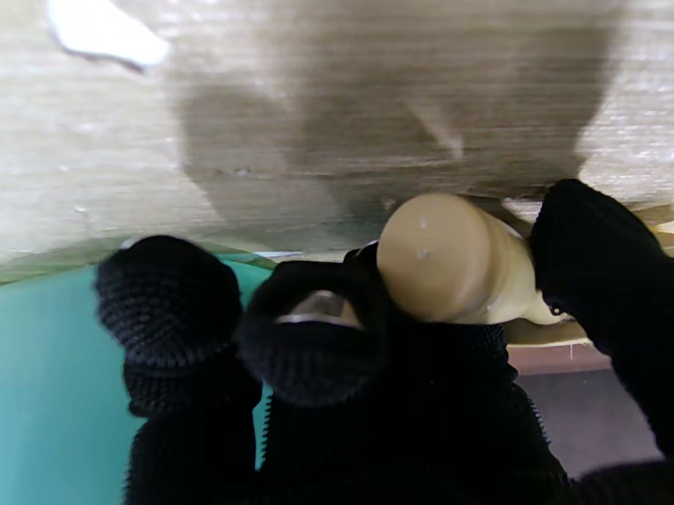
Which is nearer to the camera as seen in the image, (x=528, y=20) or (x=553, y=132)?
(x=528, y=20)

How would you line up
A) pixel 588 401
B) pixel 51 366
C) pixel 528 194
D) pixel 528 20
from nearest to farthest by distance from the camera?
pixel 528 20 < pixel 528 194 < pixel 51 366 < pixel 588 401

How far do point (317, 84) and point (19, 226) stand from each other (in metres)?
0.092

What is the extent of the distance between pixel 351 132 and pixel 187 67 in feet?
0.087

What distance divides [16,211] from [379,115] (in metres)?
0.089

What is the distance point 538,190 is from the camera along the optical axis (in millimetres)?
89

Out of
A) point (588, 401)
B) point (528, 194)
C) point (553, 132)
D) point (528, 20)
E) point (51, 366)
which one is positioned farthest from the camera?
point (588, 401)

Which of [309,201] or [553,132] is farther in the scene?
[309,201]

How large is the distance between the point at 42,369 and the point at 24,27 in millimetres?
95

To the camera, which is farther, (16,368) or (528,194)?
(16,368)

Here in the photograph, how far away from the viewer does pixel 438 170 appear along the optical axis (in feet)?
0.257

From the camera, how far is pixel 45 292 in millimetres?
125

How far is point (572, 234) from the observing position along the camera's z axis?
0.233 feet

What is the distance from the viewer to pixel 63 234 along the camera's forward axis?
11.4cm

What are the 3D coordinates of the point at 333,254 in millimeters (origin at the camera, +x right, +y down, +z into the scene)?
(0, 1, 129)

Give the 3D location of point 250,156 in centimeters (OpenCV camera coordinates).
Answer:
(-1.6, -1.8, 7.7)

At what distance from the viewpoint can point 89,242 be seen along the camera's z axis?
0.121 meters

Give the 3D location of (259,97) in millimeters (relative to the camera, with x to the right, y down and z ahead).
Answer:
(-11, -23, 62)

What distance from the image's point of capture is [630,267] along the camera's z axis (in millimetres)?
63

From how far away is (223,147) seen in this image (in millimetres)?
74

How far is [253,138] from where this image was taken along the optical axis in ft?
0.235

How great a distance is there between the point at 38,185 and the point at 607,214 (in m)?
0.111
